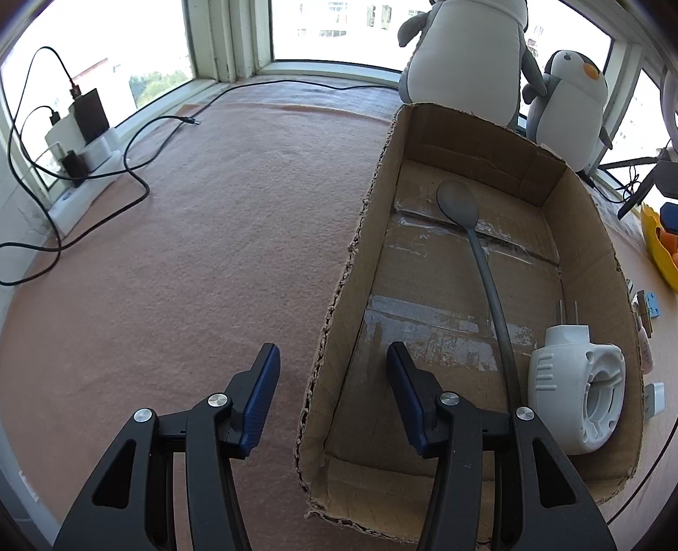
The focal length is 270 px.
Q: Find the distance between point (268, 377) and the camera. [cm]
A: 10.0 cm
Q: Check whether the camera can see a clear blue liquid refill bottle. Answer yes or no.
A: no
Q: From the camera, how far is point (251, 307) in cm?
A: 14.5 cm
